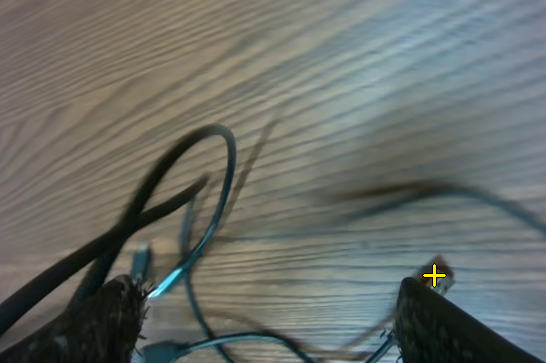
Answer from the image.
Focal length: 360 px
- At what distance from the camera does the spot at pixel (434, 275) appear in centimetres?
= 19.9
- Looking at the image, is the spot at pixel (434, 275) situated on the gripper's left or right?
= right
